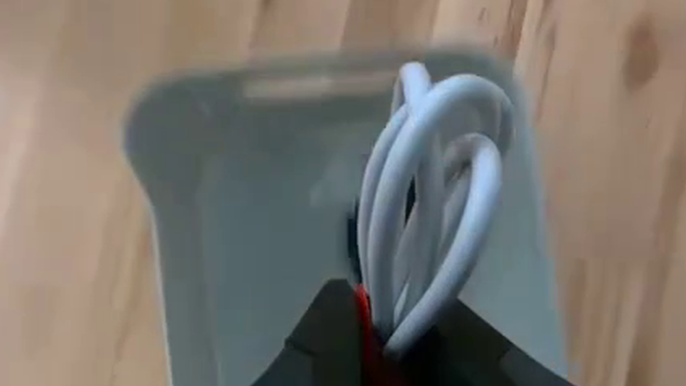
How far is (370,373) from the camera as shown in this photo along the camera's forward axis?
0.087m

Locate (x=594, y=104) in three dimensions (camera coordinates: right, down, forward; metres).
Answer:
(0.129, -0.045, 0.268)

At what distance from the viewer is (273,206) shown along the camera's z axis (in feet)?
0.844

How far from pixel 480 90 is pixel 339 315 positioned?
0.043 m

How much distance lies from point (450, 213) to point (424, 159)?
0.011 metres

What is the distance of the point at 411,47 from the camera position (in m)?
0.267

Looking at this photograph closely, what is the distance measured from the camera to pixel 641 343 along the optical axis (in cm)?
25.8

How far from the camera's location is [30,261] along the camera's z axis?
0.250 m

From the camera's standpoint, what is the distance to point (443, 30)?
0.269m

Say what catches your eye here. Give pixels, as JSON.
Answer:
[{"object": "red tie", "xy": [378, 375]}]

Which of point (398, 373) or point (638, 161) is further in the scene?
point (638, 161)

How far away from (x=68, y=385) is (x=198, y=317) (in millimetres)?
70

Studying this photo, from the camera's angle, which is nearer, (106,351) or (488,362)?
(488,362)

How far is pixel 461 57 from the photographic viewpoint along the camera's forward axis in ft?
0.876

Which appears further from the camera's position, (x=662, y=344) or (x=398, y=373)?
(x=662, y=344)

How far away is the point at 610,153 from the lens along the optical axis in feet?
0.874

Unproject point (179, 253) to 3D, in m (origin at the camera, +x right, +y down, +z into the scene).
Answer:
(-0.079, 0.030, 0.253)
